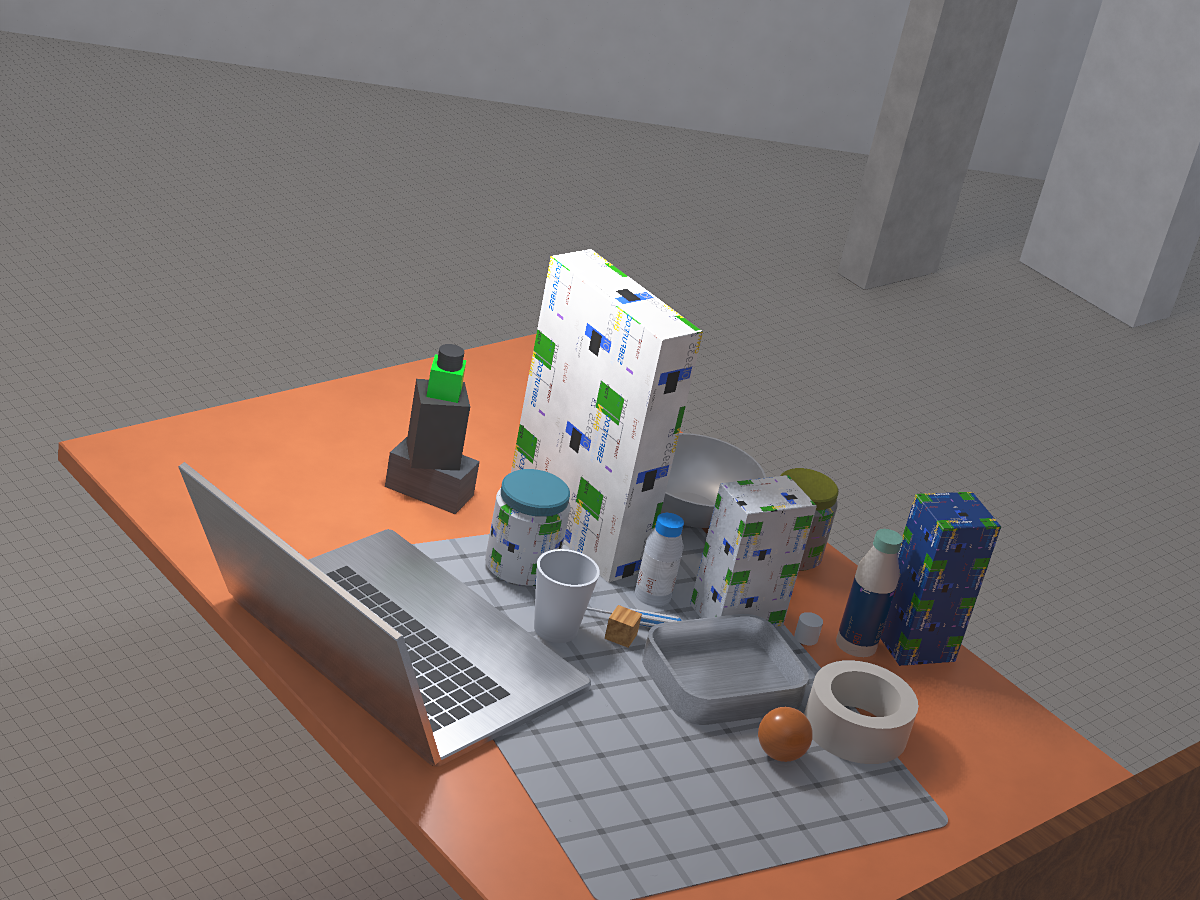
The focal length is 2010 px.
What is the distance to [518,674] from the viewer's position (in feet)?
6.870

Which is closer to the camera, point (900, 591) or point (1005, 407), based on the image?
point (900, 591)

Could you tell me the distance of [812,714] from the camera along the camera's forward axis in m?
2.107

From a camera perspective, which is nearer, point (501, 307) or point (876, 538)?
point (876, 538)

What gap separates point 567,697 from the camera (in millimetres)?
2082

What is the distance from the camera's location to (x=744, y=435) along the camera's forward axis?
158.29 inches

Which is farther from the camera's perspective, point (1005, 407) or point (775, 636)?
point (1005, 407)

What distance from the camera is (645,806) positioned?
6.469ft

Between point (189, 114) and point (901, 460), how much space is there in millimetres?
1982

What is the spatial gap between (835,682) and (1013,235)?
3212 mm

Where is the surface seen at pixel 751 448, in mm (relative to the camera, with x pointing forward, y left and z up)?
(3982, -301, 3)

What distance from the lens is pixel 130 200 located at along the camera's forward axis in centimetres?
441.6

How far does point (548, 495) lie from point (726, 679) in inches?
11.04

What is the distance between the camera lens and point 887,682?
7.018 feet

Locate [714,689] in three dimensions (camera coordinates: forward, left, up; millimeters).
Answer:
(2147, -123, -256)

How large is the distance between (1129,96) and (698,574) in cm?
281.4

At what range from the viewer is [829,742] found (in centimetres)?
209.1
